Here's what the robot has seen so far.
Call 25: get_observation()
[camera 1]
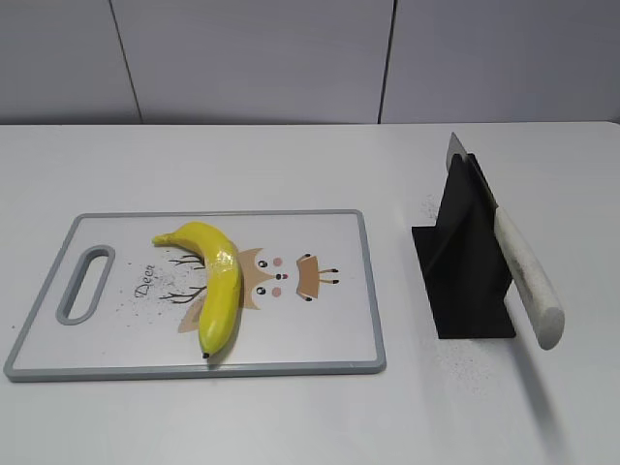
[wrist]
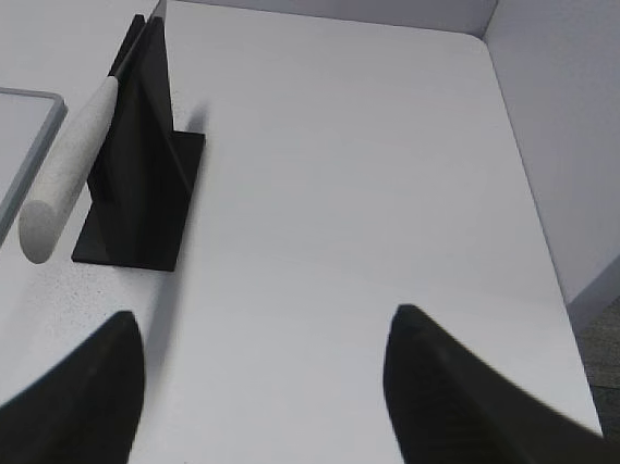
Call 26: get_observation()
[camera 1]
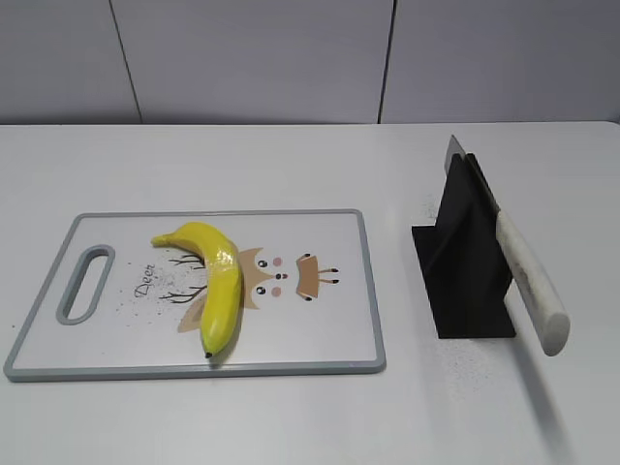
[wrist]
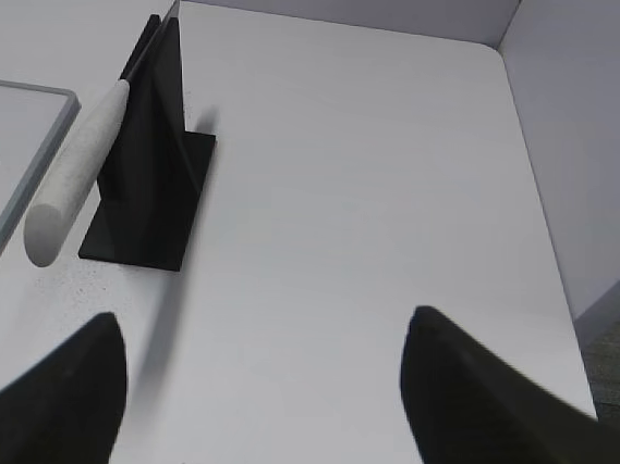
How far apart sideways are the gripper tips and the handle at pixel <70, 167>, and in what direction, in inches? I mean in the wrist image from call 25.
left by 3.8 inches

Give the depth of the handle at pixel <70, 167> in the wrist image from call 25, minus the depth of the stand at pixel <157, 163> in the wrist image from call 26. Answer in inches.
-5.3 inches

